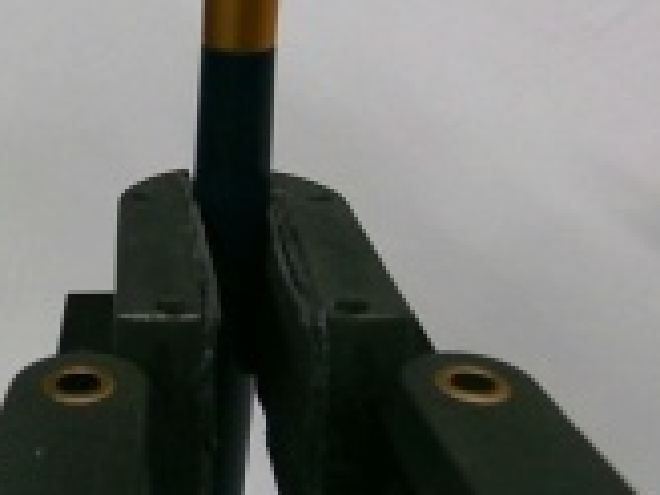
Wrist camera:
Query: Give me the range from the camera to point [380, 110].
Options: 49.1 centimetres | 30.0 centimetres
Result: 30.0 centimetres
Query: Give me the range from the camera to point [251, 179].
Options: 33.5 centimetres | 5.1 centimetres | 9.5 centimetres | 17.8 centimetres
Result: 9.5 centimetres
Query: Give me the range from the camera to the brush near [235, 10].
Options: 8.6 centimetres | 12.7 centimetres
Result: 8.6 centimetres
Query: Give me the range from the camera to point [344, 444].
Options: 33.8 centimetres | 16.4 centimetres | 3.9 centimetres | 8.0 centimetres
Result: 8.0 centimetres
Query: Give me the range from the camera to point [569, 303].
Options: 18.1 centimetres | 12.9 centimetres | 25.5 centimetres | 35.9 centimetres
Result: 25.5 centimetres
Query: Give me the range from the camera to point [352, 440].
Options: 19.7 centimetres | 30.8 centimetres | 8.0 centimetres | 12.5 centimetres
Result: 8.0 centimetres
